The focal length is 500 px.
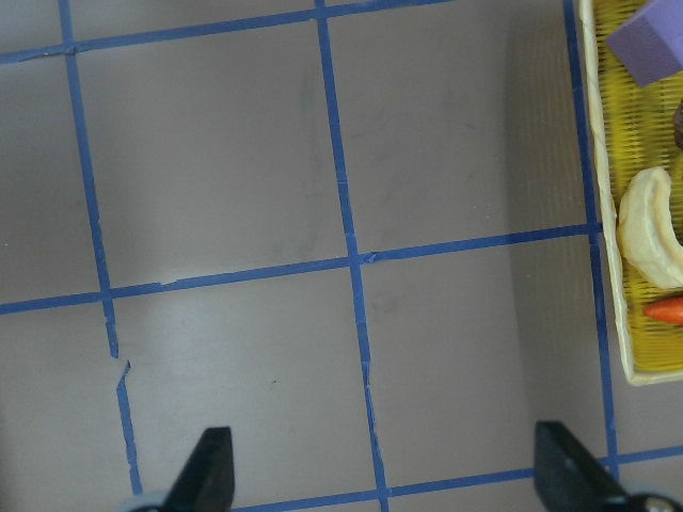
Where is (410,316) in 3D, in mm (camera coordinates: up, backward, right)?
(-57, -486, 66)

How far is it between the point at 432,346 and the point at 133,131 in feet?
1.165

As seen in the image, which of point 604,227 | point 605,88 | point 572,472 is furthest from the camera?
point 605,88

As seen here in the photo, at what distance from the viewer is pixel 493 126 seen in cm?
47.6

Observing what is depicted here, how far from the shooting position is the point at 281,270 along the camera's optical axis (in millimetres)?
482

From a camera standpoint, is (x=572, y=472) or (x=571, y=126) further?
(x=571, y=126)

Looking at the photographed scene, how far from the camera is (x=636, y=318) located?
47.3 cm

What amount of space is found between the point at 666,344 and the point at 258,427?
1.294ft

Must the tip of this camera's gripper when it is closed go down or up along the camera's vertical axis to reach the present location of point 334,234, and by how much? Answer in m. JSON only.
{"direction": "up", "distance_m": 0.081}

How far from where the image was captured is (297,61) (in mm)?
470

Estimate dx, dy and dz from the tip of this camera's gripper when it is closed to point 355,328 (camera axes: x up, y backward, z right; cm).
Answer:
(-1.1, -32.6, 0.0)

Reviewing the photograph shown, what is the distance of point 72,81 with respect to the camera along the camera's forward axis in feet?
1.537

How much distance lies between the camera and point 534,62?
47.3 centimetres

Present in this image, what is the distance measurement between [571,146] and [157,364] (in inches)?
17.93

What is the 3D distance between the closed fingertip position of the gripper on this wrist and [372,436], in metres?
0.355

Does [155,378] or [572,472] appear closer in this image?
[572,472]

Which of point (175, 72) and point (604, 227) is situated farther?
point (175, 72)

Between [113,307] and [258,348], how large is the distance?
0.147 metres

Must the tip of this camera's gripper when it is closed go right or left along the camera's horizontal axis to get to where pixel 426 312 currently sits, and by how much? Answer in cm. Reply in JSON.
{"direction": "right", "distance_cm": 7.0}

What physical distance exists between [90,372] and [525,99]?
500mm

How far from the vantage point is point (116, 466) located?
0.492 m

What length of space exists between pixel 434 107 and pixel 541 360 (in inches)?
10.59

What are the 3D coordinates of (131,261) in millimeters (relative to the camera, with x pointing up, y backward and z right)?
(-3, -480, -205)

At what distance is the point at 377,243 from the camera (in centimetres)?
48.2

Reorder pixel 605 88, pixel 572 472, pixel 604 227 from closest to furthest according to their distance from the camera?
pixel 572 472 < pixel 604 227 < pixel 605 88

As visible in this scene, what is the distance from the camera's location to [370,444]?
1.620 feet

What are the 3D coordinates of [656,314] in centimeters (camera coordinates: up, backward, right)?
(-5.2, -45.9, 29.1)
